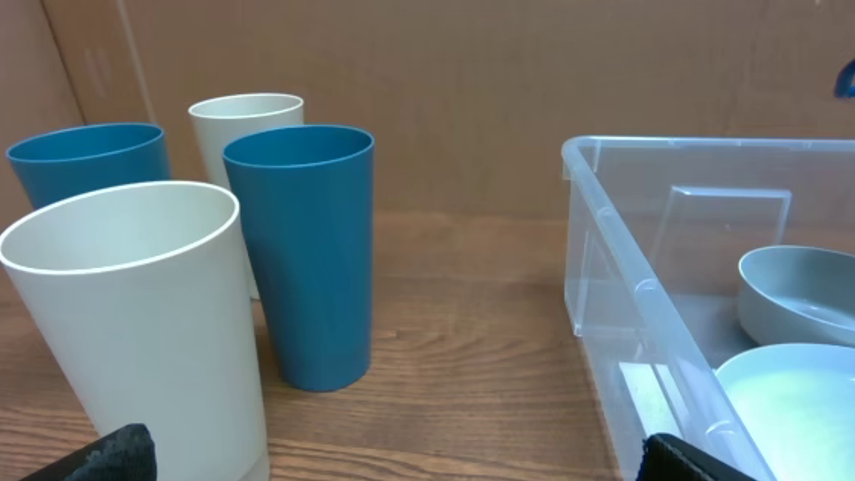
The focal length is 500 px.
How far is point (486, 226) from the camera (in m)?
0.58
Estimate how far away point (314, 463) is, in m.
0.29
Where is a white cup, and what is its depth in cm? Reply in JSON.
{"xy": [123, 288], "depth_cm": 17.2}
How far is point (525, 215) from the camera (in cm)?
60.7
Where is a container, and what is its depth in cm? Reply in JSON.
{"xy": [682, 203], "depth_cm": 39.9}
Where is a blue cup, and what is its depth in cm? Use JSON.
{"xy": [300, 166], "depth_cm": 25.5}
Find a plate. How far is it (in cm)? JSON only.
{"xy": [804, 388], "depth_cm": 30.9}
